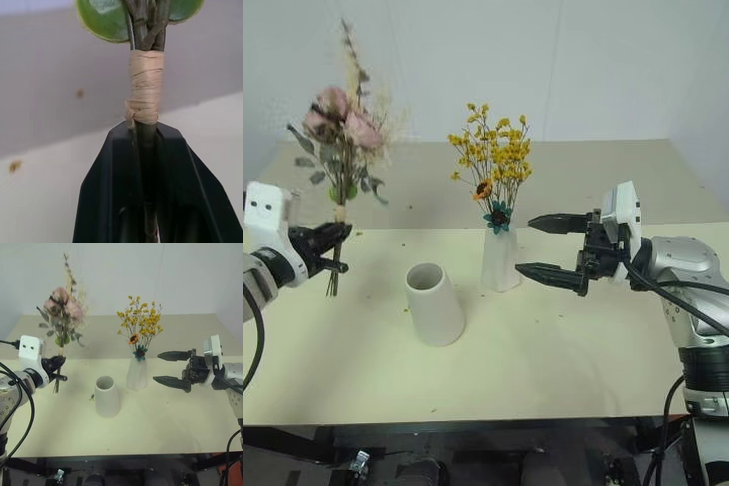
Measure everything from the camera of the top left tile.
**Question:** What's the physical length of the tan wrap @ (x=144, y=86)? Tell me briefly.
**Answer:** My estimate is 23 mm.

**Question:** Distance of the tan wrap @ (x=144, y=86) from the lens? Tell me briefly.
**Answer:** About 85 mm from the camera.

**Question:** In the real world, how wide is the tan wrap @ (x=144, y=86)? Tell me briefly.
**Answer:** It measures about 10 mm.

